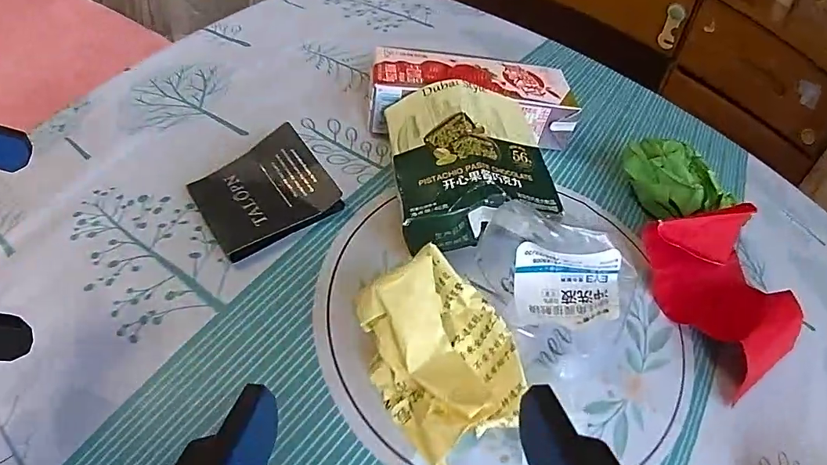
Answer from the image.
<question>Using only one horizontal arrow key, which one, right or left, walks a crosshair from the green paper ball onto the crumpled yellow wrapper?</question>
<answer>left</answer>
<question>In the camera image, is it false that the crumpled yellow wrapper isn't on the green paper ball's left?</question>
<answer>yes</answer>
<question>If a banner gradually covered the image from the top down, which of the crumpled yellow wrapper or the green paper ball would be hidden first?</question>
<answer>the green paper ball</answer>
